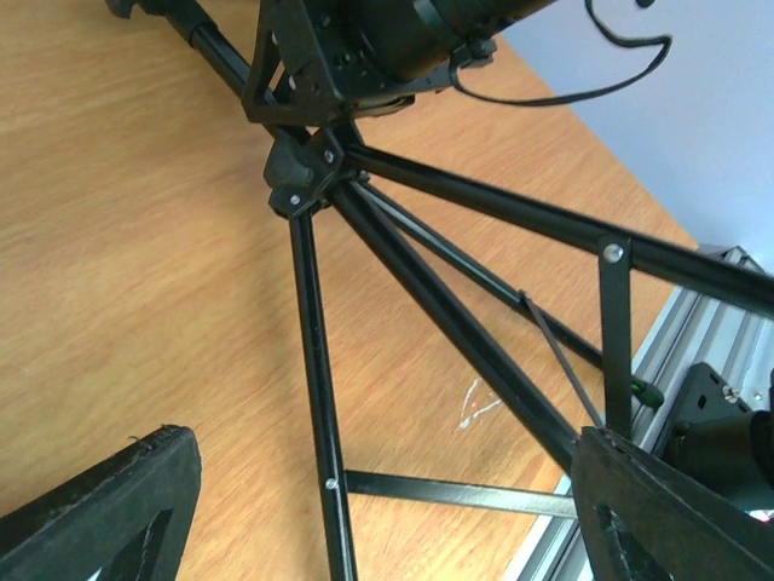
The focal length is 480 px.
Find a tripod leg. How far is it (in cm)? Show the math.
Pixel: (520, 393)
Edge pixels: (447, 334), (470, 313)
Apparent span = √((470 - 447)² + (334 - 313)²) = 31 px
Actual span ≈ 1.5 cm
Distance = focal length × actual span / apparent span = 480 × 1.5 / 31 = 23.2 cm
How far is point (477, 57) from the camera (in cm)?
19.9
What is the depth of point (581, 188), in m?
0.482
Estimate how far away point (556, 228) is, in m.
0.182
